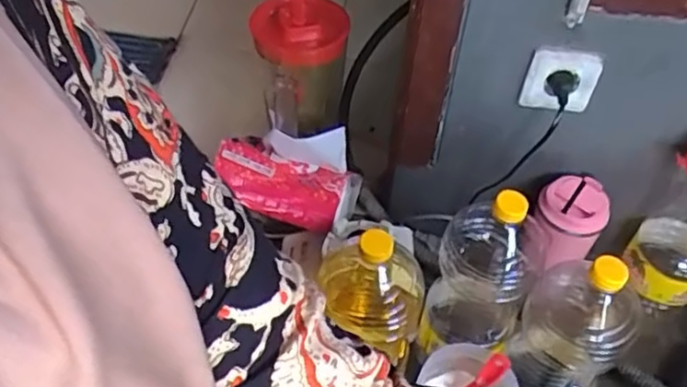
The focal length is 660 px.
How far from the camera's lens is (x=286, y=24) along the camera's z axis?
0.824 m

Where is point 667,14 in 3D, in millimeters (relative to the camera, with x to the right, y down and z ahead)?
(330, -183, 671)

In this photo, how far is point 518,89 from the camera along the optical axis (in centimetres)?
76.0

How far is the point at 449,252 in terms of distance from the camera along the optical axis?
2.255ft

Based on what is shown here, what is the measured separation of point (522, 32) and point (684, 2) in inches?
6.24

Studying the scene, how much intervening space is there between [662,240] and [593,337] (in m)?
0.349

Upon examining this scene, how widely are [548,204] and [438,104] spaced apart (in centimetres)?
18.1

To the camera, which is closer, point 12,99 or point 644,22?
point 12,99

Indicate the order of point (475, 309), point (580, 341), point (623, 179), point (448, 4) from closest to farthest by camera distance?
point (580, 341) < point (448, 4) < point (475, 309) < point (623, 179)

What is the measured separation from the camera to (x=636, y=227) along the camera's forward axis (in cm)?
90.1

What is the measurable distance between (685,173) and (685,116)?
0.098 metres

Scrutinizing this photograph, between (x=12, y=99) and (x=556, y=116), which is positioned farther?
(x=556, y=116)

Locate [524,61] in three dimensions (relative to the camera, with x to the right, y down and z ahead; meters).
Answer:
(0.200, -0.146, 0.729)

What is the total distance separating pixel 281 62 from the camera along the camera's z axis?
31.46 inches

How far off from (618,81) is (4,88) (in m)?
0.791

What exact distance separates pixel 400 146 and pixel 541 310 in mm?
283

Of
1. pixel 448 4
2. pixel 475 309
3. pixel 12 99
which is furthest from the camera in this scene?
pixel 475 309

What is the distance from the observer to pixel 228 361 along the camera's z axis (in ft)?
0.720

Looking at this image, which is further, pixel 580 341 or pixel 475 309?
pixel 475 309

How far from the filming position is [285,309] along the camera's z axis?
0.789ft

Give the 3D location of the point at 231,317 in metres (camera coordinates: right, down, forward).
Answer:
(-0.037, 0.041, 0.219)

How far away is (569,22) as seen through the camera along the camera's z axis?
2.195ft

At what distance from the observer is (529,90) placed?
738 millimetres
